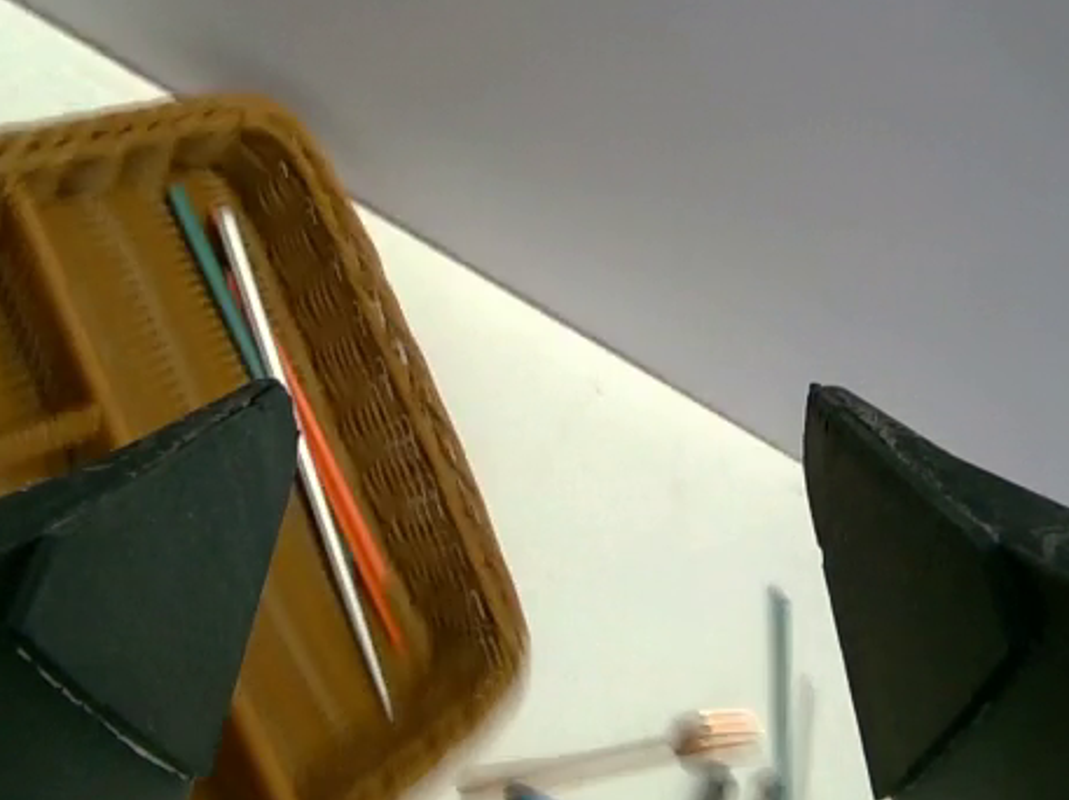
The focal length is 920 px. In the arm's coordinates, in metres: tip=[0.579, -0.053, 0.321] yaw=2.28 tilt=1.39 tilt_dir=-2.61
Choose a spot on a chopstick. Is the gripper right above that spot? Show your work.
Chopstick: pixel (225, 218)
Going straight down, the gripper lands at: (18, 574)
Offset right in the image ≈ 0.044 m
Offset up in the image ≈ 0.161 m
Image right, in the arm's axes = (cos(yaw), sin(yaw)) = (cos(2.28), sin(2.28)) = (-0.651, 0.759)
Image up, in the arm's axes = (-sin(yaw), cos(yaw)) = (-0.759, -0.651)
Move = offset right * image right + offset up * image up = 0.044 * (-0.651, 0.759) + 0.161 * (-0.759, -0.651) = (-0.151, -0.071) m
Target = tip + move = (0.579, -0.053) + (-0.151, -0.071) = (0.428, -0.124) m
Length of the move = sqrt((-0.151)^2 + (-0.071)^2) = 0.167 m
Lined up (within 0.02 m)? 0.167 >= 0.02, so no
